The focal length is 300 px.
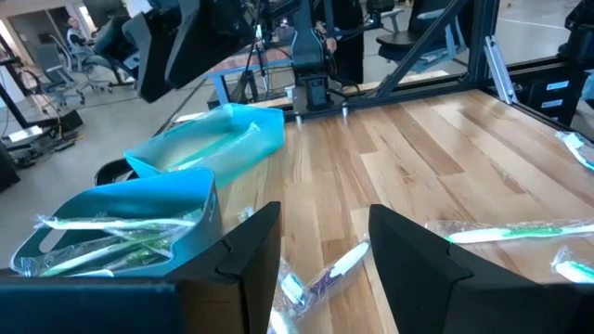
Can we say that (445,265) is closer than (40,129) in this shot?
Yes

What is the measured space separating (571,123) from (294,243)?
776 millimetres

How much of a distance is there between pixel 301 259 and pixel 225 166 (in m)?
0.25

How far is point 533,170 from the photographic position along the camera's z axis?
41.0 centimetres

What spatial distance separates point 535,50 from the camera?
2940 mm

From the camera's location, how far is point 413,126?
582 mm

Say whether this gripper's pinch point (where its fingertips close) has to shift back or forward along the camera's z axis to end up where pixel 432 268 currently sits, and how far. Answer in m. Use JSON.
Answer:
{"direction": "back", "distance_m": 0.044}

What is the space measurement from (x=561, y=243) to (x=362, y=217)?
206 mm

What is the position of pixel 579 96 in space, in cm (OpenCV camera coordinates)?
(64.8, -17.0, 68.7)

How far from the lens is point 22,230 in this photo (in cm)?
216.7

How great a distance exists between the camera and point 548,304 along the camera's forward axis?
0.128 feet

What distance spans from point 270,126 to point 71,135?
4.40m

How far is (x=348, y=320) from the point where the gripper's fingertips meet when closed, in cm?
20.8

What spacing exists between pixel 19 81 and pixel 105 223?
17.763ft

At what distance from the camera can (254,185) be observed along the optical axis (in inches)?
19.72

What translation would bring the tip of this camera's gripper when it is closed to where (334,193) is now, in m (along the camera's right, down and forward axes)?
(0.042, 0.016, 0.334)

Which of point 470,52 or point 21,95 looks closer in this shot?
point 470,52

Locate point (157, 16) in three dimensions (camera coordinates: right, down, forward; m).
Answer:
(-0.117, -0.127, 0.246)

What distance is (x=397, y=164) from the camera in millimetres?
480

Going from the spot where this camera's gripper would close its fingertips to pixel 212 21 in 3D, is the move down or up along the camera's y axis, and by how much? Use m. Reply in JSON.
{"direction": "up", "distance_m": 0.130}

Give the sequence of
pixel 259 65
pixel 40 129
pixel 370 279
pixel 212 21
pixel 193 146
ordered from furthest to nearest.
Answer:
pixel 40 129 → pixel 259 65 → pixel 193 146 → pixel 370 279 → pixel 212 21

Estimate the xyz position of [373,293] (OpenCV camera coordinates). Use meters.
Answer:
(0.073, 0.122, 0.294)

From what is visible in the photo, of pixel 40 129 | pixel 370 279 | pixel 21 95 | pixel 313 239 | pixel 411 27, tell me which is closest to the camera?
pixel 370 279

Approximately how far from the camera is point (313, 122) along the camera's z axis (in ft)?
2.25

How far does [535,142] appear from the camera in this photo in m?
0.46

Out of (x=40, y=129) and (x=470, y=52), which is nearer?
(x=470, y=52)

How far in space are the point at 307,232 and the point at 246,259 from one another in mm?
324
